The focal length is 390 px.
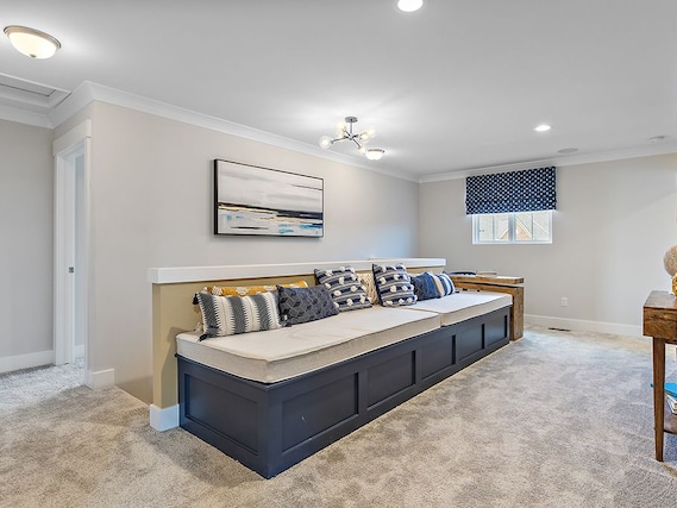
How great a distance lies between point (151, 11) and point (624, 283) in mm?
5809

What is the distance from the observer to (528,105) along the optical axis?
3.46 m

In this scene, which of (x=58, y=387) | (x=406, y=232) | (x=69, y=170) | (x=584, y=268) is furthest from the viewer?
(x=406, y=232)

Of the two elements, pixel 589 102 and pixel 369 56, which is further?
pixel 589 102

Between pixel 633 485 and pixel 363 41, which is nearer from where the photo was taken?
pixel 633 485

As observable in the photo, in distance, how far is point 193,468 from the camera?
2.03 m

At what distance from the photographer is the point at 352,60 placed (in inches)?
105

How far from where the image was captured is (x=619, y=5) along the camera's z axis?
6.59 ft

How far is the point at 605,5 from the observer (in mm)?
2013

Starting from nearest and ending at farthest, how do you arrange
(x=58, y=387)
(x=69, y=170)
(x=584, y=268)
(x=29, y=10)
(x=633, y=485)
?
(x=633, y=485) → (x=29, y=10) → (x=58, y=387) → (x=69, y=170) → (x=584, y=268)

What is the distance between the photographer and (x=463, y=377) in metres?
3.39

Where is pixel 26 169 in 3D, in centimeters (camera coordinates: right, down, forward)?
(-297, -81, 379)

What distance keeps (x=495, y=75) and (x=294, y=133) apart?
7.49 feet

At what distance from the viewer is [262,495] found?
5.86 ft

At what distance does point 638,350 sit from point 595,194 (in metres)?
2.14

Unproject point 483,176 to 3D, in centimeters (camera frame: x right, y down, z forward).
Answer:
(234, -124, 615)

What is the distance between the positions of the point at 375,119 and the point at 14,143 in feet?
11.3

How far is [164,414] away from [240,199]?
7.68 ft

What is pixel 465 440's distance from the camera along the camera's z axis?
2273 mm

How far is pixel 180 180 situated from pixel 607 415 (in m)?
3.97

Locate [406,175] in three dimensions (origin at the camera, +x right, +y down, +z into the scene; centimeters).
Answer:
(118, -136, 668)

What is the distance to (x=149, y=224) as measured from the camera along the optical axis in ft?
11.5
